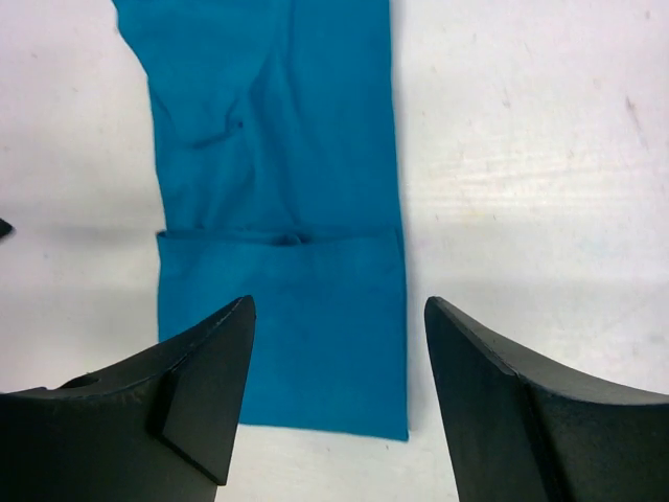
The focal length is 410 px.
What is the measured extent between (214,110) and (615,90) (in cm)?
26.6

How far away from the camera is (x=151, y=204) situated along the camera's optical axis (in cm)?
34.6

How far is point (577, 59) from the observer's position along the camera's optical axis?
0.242m

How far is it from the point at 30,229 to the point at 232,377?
39.1 cm

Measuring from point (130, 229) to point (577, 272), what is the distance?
347mm

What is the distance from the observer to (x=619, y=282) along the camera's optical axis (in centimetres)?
24.3

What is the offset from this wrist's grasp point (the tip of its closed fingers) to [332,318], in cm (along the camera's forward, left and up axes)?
(14.5, 0.6, -2.5)

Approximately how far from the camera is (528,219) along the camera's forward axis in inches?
10.09

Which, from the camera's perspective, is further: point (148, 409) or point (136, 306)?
point (136, 306)

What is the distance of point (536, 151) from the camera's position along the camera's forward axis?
252 mm

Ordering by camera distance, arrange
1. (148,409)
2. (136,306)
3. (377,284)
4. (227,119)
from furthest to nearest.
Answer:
(136,306)
(227,119)
(377,284)
(148,409)

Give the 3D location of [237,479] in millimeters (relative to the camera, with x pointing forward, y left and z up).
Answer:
(343, 88, -186)

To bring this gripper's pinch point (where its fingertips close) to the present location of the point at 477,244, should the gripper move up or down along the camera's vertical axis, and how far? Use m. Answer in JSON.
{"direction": "up", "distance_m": 0.027}

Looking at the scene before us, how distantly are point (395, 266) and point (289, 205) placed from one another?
0.292ft

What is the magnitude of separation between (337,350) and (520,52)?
0.747ft

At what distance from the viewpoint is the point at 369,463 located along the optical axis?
304 millimetres

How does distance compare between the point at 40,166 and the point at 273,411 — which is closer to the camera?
the point at 273,411

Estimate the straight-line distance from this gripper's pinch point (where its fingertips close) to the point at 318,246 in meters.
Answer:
0.147

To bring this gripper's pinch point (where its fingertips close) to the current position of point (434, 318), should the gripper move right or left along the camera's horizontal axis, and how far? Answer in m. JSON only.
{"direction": "right", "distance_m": 0.032}

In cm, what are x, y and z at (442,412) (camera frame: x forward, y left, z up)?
(12.7, -3.1, -4.8)

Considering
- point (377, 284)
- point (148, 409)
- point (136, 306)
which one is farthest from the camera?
point (136, 306)

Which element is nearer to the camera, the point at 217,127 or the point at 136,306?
the point at 217,127

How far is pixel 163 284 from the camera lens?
342 mm

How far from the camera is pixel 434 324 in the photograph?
0.449 ft

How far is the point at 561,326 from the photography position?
0.837 feet

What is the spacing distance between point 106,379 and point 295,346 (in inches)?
9.21

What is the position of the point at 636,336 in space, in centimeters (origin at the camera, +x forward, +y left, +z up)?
(24.3, -17.5, -4.7)
